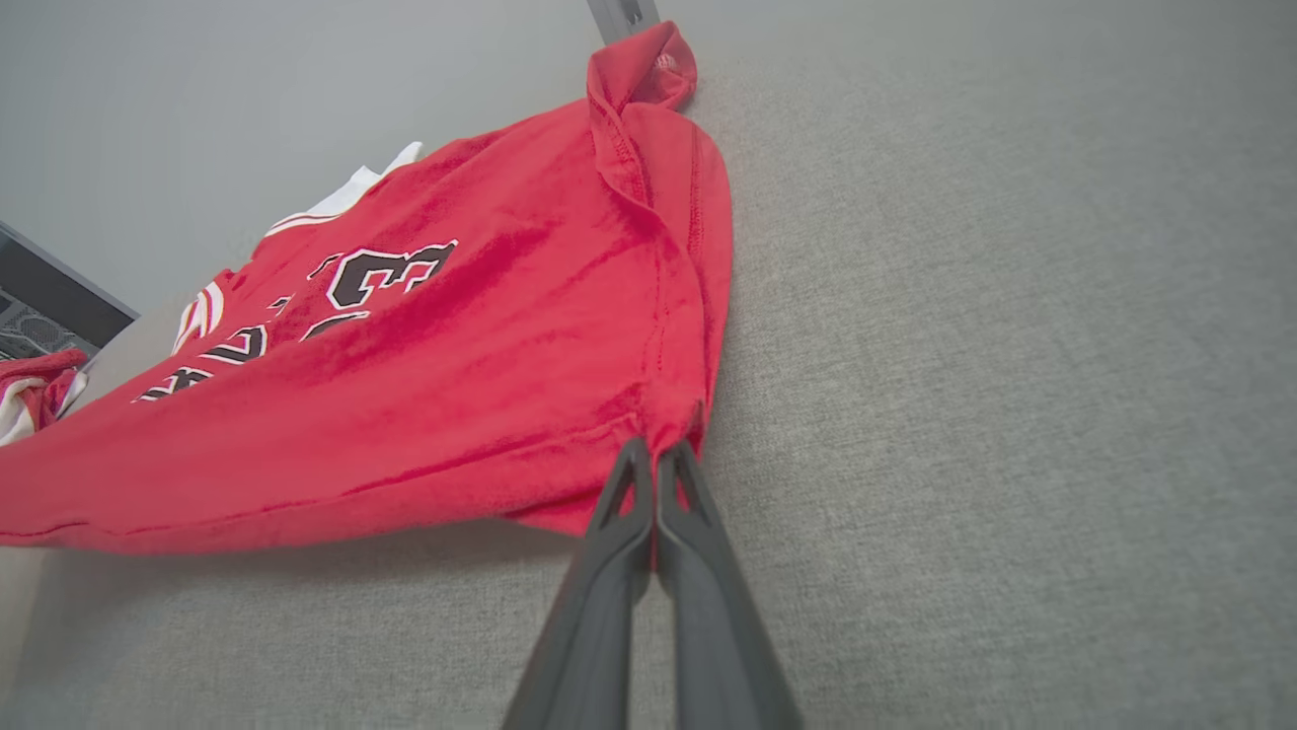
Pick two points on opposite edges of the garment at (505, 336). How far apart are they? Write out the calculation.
Physical size ~ 28.1 cm
Edge pixels: (110, 550), (729, 216)
Apparent size = sqrt((729 - 110)**2 + (550 - 216)**2) = 703 px
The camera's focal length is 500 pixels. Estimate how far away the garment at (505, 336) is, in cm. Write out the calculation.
Depth = focal length * physical size / apparent size = 500 * 28.1 / 703 = 20.0 cm
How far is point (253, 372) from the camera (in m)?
0.225
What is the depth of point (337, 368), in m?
0.219
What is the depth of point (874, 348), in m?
0.145
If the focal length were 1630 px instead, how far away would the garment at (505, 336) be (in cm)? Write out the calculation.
Depth = focal length * physical size / apparent size = 1630 * 28.1 / 703 = 65.2 cm
